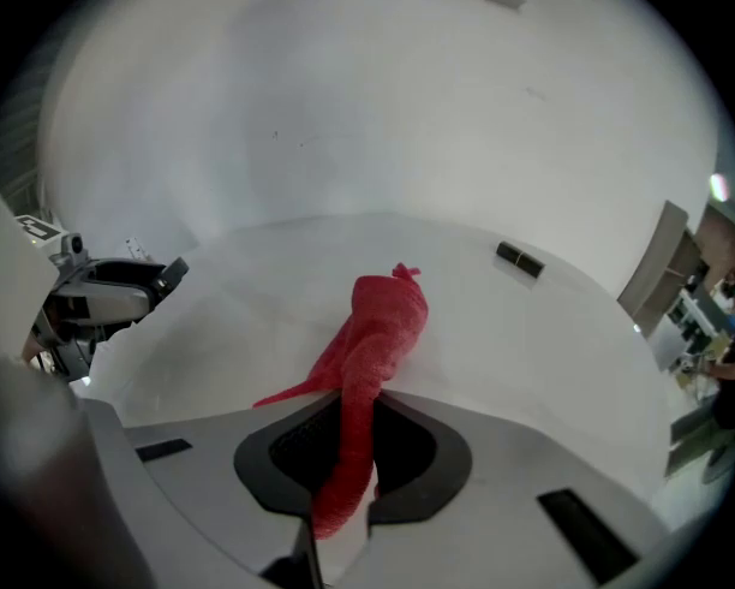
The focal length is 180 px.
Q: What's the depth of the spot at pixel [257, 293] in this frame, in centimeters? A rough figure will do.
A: Around 23 centimeters.
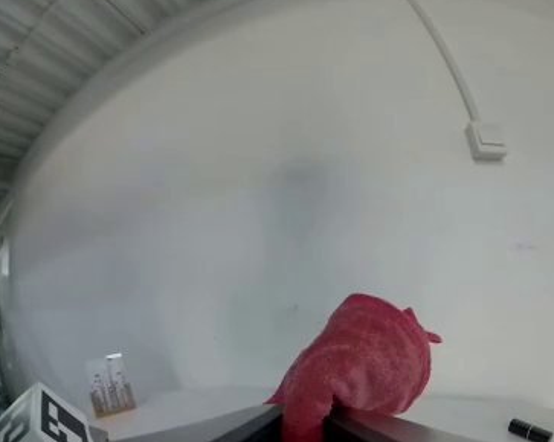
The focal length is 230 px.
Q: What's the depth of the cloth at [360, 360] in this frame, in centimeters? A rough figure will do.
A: Around 9 centimeters.
